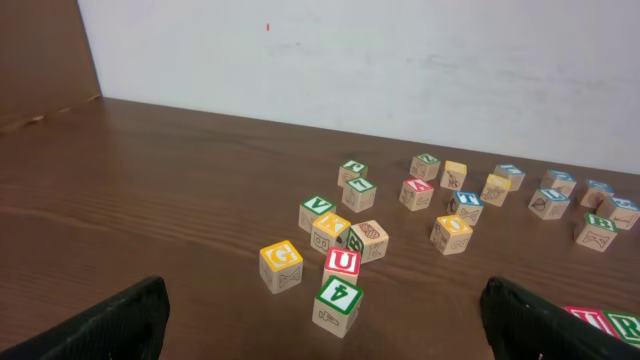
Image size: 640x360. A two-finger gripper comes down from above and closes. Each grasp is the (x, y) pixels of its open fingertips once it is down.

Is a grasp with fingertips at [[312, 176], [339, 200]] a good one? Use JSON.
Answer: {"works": false, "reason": "finger_hits_object"}

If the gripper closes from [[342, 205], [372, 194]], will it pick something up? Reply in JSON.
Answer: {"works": true}

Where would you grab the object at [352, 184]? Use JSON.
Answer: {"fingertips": [[328, 190], [388, 212]]}

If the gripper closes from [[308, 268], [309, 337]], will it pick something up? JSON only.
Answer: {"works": false, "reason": "slips"}

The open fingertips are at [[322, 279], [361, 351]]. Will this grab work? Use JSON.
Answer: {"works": true}

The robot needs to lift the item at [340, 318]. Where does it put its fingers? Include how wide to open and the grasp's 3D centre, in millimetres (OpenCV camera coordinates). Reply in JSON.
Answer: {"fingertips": [[309, 297], [365, 328]], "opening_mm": 54, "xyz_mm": [12, 111, 273]}

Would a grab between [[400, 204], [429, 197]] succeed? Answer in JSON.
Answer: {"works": true}

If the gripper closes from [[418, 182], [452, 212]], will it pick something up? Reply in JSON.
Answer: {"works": false, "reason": "misses"}

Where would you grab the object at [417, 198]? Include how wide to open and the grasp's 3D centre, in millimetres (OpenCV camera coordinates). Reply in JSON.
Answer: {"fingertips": [[397, 187], [435, 211]], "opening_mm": 63, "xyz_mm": [123, 25, 431]}

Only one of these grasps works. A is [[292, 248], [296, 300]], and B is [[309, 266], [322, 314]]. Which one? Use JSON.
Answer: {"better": "A", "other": "slips"}

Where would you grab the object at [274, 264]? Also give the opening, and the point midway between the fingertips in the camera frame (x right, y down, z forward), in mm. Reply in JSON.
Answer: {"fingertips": [[254, 284], [304, 263]], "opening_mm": 53, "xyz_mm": [-39, 86, 302]}

